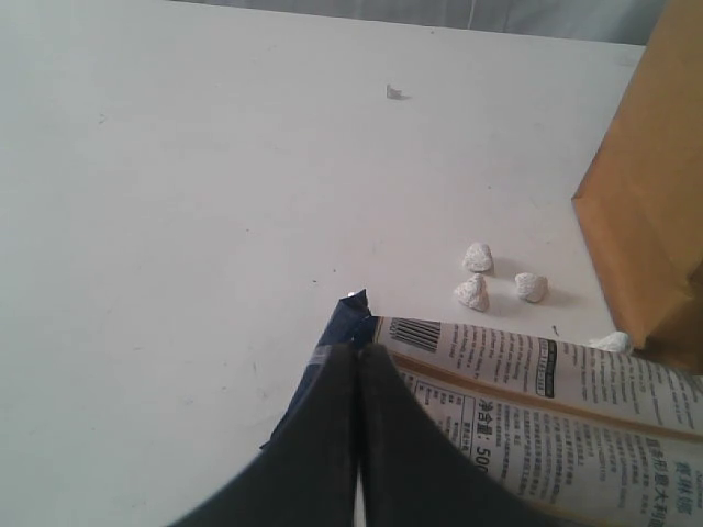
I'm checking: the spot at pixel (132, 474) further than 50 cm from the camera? No.
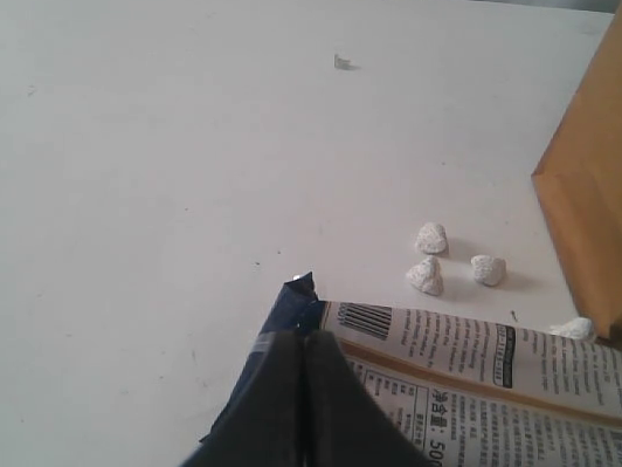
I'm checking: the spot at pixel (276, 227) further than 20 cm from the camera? Yes.
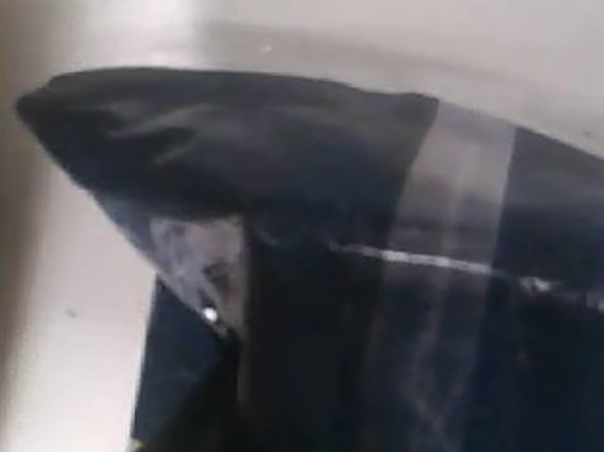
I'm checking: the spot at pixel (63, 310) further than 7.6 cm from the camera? Yes.
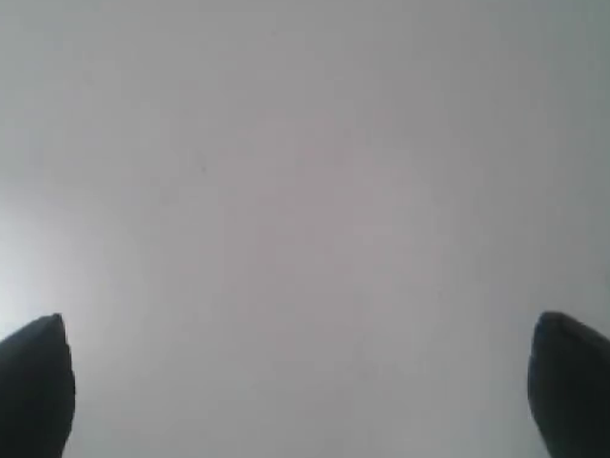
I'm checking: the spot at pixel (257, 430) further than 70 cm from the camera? No.
